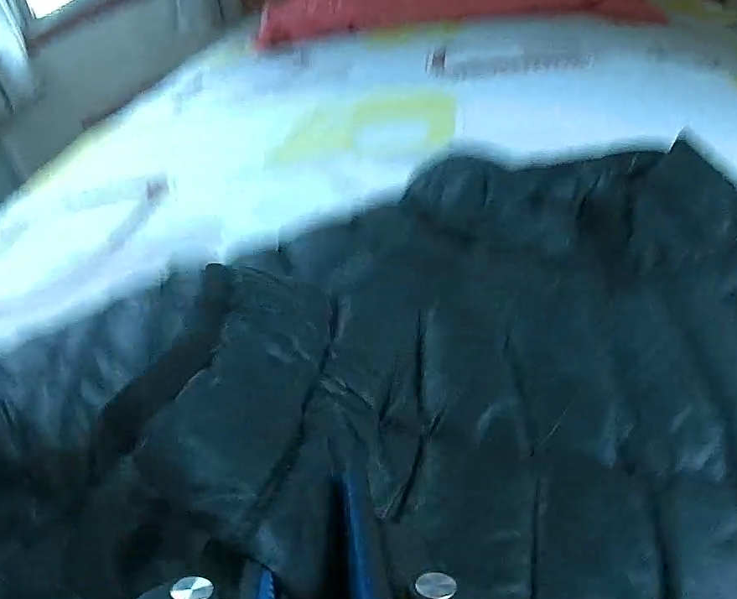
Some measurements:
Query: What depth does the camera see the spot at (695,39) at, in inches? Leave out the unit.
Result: 29.7
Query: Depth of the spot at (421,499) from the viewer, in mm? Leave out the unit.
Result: 149
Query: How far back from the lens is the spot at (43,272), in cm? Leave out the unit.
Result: 43.3
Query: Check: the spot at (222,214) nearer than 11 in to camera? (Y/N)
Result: N
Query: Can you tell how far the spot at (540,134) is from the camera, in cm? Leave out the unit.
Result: 44.6
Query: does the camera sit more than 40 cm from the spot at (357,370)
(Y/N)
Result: N
